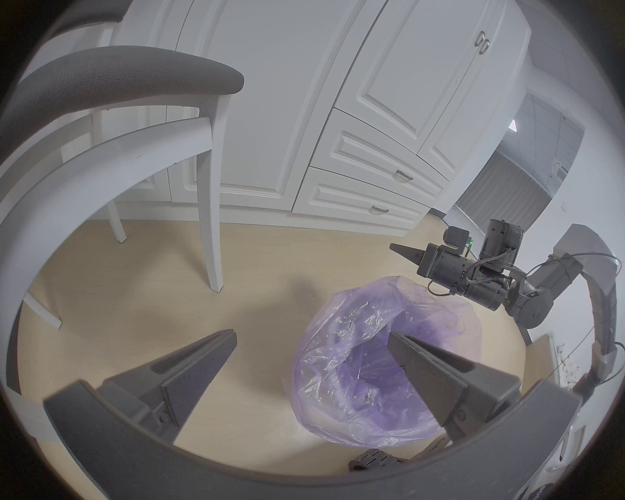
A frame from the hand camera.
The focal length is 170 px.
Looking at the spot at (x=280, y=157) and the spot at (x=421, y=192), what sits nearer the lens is the spot at (x=280, y=157).
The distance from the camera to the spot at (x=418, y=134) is 472mm.
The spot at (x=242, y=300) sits 410mm from the camera.
